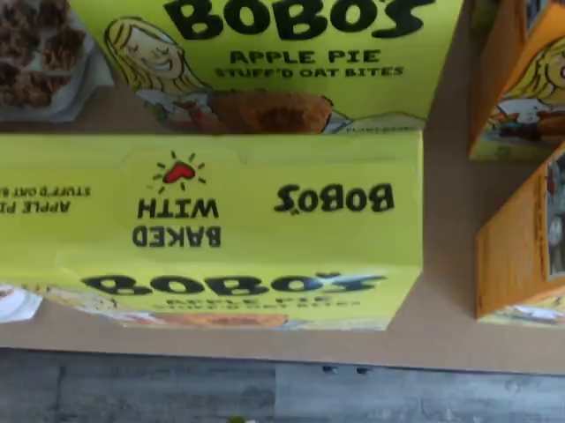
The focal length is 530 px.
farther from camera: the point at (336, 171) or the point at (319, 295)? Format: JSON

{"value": "point at (319, 295)"}

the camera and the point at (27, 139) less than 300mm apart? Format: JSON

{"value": true}

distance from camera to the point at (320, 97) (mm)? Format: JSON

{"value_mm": 263}

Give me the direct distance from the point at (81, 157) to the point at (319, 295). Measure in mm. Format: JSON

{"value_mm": 96}

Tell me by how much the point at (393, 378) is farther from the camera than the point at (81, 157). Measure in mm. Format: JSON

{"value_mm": 797}

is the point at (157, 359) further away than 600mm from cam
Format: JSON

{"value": true}

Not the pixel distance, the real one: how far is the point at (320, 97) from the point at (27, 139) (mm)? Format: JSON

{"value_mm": 136}

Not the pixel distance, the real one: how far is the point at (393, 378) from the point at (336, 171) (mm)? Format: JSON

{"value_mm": 879}

